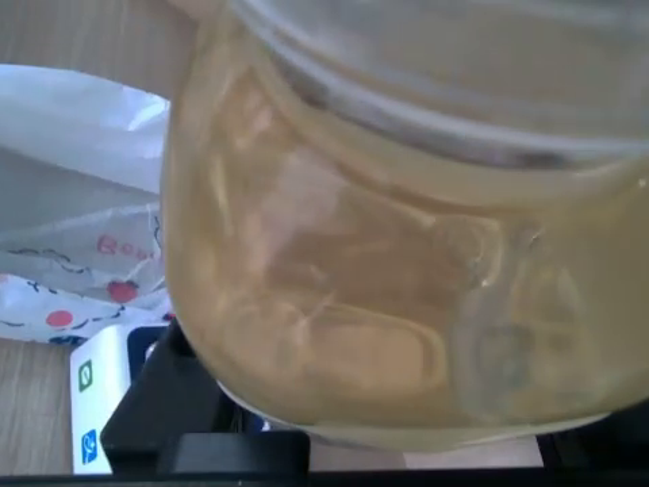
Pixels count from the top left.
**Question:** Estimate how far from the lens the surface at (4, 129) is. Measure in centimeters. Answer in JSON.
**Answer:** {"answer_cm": 36.2}

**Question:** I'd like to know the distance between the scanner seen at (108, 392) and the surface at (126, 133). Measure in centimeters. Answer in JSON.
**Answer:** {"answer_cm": 25.1}

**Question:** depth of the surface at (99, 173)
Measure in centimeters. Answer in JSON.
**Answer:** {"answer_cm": 42.4}

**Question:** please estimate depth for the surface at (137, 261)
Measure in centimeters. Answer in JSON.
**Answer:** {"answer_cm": 42.5}

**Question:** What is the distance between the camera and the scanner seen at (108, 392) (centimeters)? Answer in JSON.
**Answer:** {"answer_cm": 29.3}

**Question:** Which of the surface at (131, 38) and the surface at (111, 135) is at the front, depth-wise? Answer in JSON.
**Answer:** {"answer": "surface at (111, 135)"}

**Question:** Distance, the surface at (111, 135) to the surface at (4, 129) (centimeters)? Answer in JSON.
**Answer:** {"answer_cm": 8.4}

